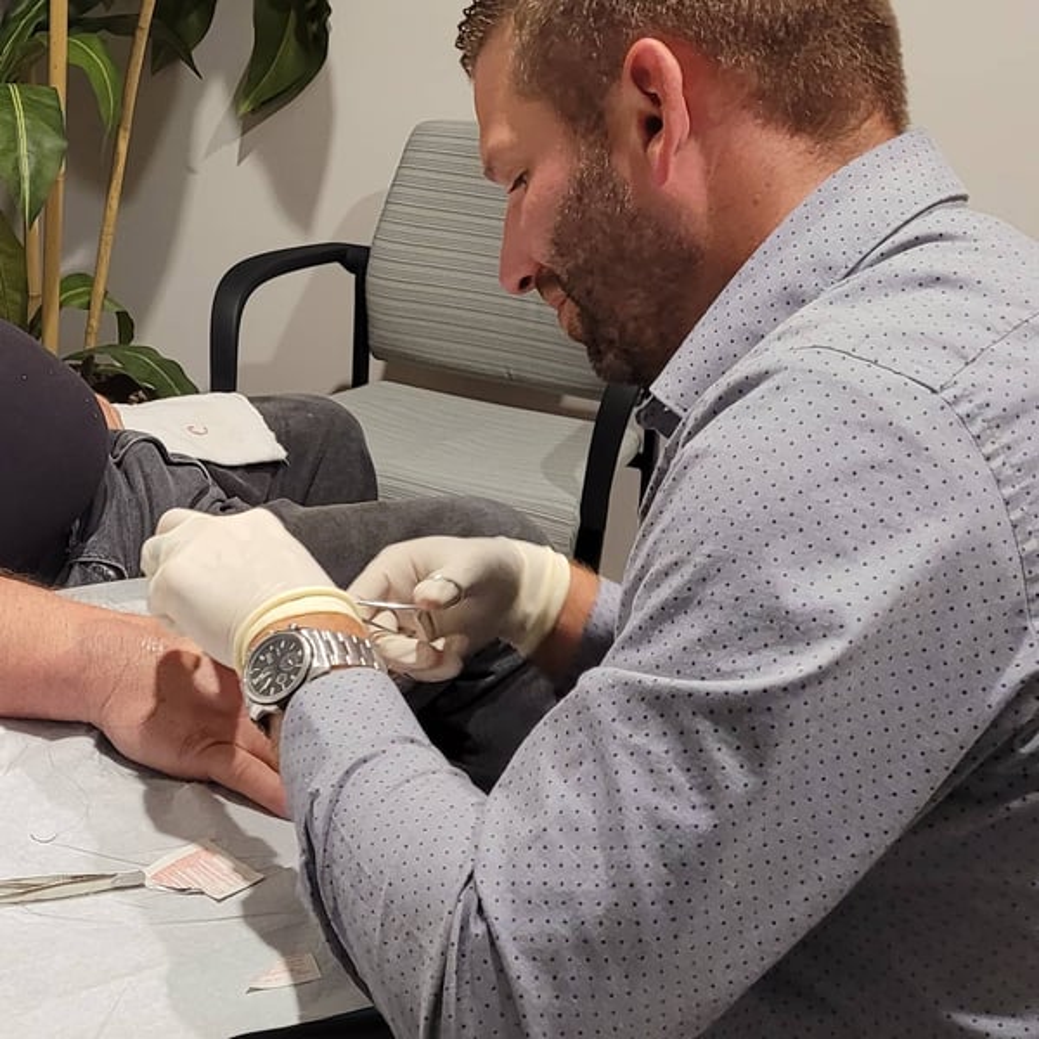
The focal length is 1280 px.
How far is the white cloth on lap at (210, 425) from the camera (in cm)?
161.1
